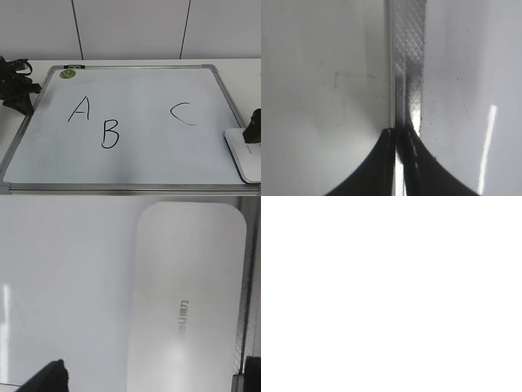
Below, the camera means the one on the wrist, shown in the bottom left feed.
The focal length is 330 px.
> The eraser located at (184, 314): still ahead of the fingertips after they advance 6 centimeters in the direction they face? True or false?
True.
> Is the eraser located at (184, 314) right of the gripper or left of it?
Right.
